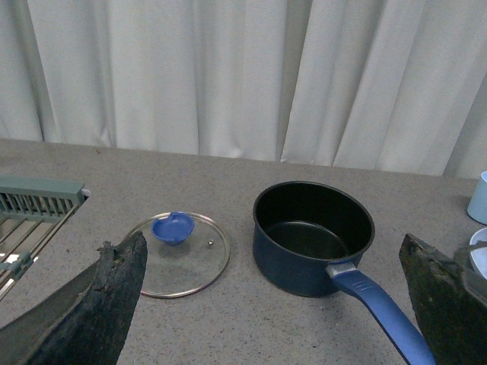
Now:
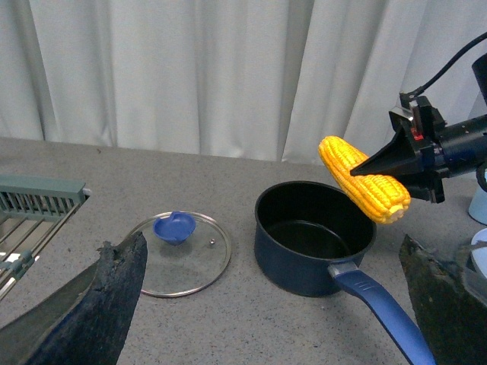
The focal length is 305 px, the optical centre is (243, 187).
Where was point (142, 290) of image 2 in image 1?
[141, 291]
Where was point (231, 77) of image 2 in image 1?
[230, 77]
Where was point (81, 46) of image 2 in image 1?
[80, 47]
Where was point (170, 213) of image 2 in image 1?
[168, 213]
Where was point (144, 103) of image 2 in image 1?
[143, 104]
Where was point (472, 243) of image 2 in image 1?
[472, 243]
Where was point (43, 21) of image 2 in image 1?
[42, 22]
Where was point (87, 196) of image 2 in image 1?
[85, 197]
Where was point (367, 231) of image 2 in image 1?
[365, 231]
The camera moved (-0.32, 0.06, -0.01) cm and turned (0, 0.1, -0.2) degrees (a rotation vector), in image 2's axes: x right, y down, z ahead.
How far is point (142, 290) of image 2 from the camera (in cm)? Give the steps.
In image 1: (141, 291)
Lens distortion: small
Corrected for the turn = (141, 291) rotated by (0, -0.1, 0.2) degrees = (140, 291)
Parallax in x = 140 − 142 = -2 px, too small to triangulate
Estimated depth ≈ 39.9 cm
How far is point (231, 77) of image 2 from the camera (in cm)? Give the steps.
In image 1: (230, 77)
Lens distortion: small
Corrected for the turn = (230, 77) rotated by (0, -0.1, 0.2) degrees = (230, 77)
Parallax in x = 230 − 231 = -1 px, too small to triangulate
Estimated depth ≈ 63.5 cm
